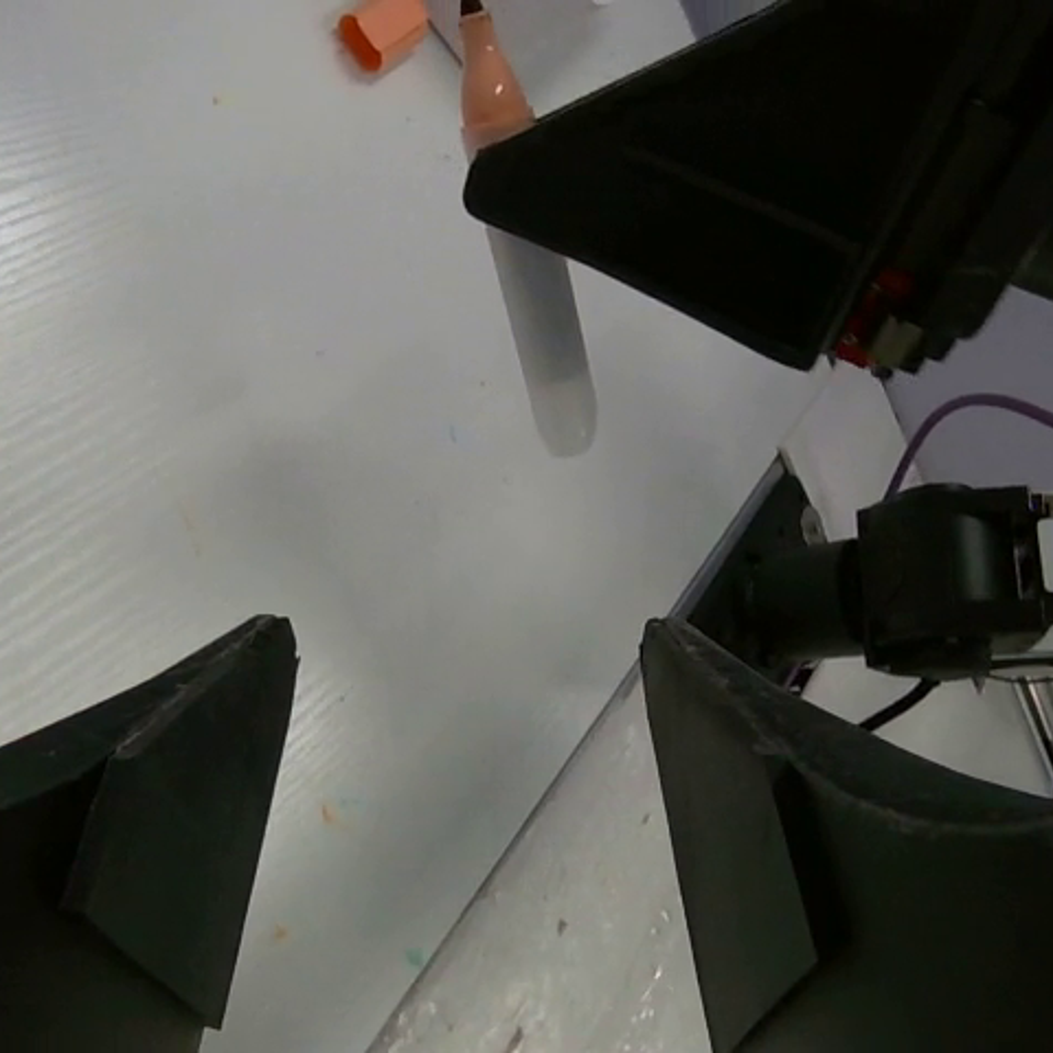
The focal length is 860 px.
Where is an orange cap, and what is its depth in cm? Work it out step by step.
Location: (385, 38)
Endpoints: (338, 36), (422, 36)
Size in pixels = 422 - 338 = 84 px
True size ≈ 3.5 cm
Depth = focal length × true size / size in pixels = 860 × 3.5 / 84 = 35.8 cm
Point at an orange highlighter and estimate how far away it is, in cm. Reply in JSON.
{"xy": [534, 279], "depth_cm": 18.9}
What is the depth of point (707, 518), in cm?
47.9
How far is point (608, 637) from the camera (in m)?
0.400
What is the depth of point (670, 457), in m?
0.461
